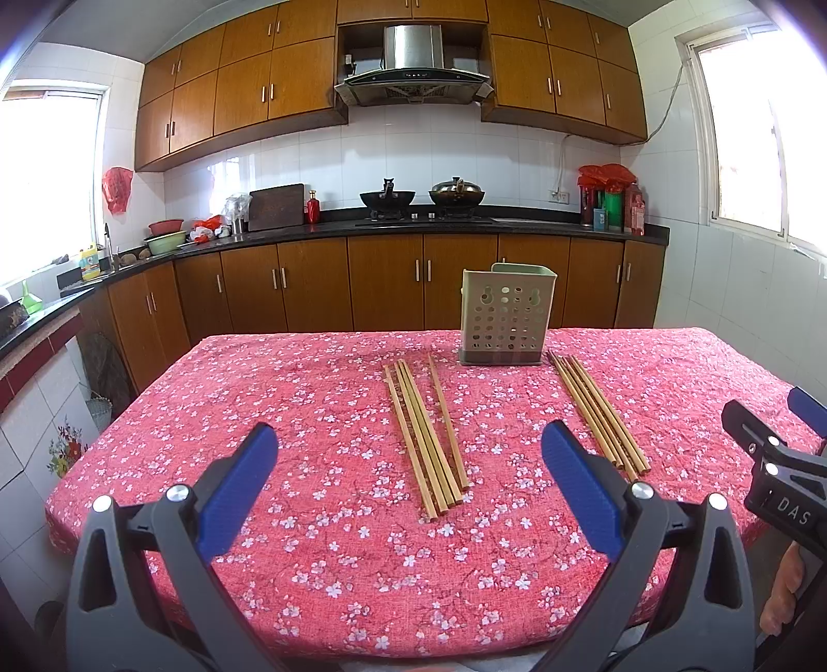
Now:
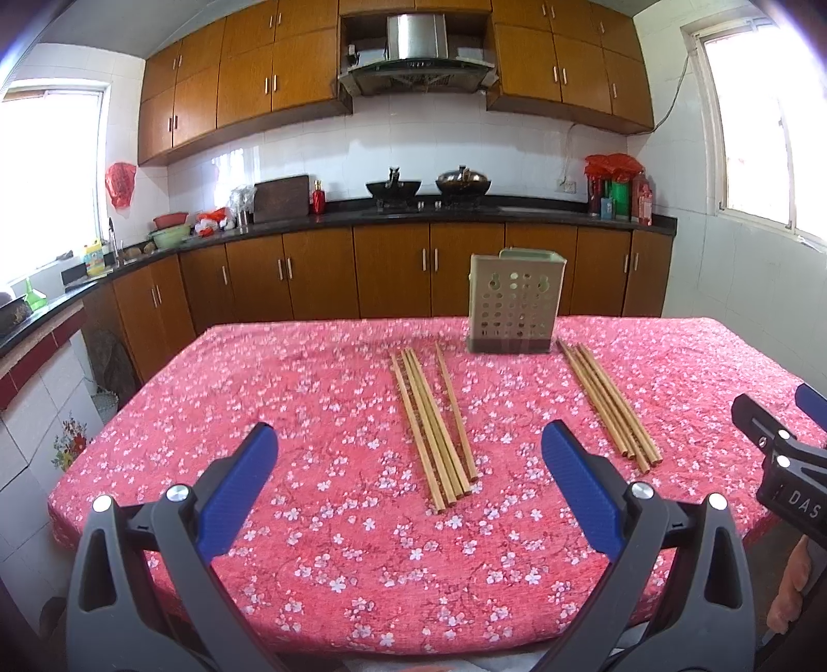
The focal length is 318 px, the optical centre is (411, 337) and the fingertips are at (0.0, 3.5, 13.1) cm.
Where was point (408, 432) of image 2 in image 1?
[401, 443]
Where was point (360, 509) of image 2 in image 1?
[354, 518]
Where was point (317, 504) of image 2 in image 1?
[313, 513]
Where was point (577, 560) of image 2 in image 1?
[566, 566]
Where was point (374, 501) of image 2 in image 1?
[368, 509]
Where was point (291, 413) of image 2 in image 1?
[286, 424]
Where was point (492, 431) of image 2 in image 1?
[483, 442]
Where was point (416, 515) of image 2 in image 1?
[409, 523]
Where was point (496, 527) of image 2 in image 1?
[487, 535]
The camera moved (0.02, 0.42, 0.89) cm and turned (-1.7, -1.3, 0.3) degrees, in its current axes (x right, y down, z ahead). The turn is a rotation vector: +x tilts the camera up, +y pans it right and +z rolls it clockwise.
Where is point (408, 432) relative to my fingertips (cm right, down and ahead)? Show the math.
Same point in image 1: (401, 443)
Lens distortion: small
With the camera's turn undone = (401, 443) rotated by (1.7, 1.3, -0.3) degrees = (409, 433)
Parallax in x = 409 − 408 = 1 px, too small to triangulate
Depth by eye ≈ 31.9 cm
Right of the camera ≈ -0.3 cm
Down from the camera ≈ 9.8 cm
Offset = (right, down, depth) − fingertips = (-0.3, 9.8, 31.9) − (0.0, 3.5, 13.1) = (-0.3, 6.3, 18.8) cm
Between the fingers? no
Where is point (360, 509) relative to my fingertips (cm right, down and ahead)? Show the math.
Same point in image 1: (354, 518)
Lens distortion: too large to triangulate
Depth by eye ≈ 22.7 cm
Right of the camera ≈ -4.2 cm
Down from the camera ≈ 13.9 cm
Offset = (right, down, depth) − fingertips = (-4.2, 13.9, 22.7) − (0.0, 3.5, 13.1) = (-4.2, 10.4, 9.6) cm
Between the fingers? no
